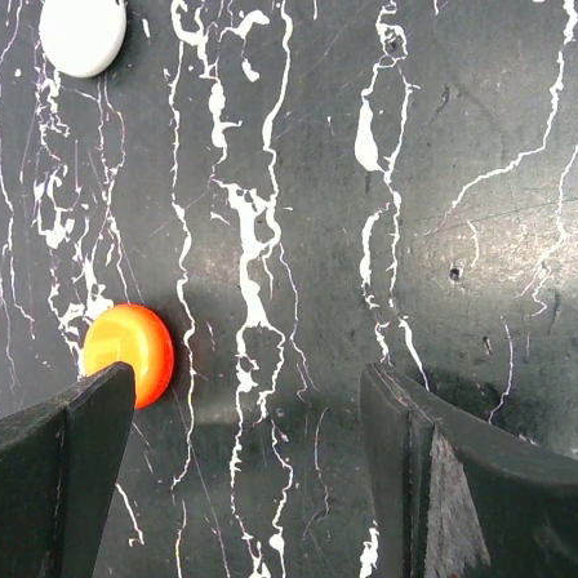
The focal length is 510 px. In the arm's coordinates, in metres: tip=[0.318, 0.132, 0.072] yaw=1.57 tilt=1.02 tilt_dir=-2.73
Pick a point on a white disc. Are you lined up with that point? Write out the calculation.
White disc: at (81, 31)
Where the gripper would land if lowered vertically: (330, 359)
Offset right in the image: about -0.124 m
Offset up in the image: about 0.157 m
Image right, in the arm's axes = (cos(yaw), sin(yaw)) = (cos(1.57), sin(1.57)) = (0.001, 1.000)
Image up, in the arm's axes = (-sin(yaw), cos(yaw)) = (-1.000, 0.001)
Move = offset right * image right + offset up * image up = -0.124 * (0.001, 1.000) + 0.157 * (-1.000, 0.001) = (-0.157, -0.124) m
New position = tip + move = (0.318, 0.132) + (-0.157, -0.124) = (0.161, 0.008) m
Distance to move = sqrt((-0.157)^2 + (-0.124)^2) = 0.200 m
Lined up (within 0.02 m)? 0.200 >= 0.02, so no
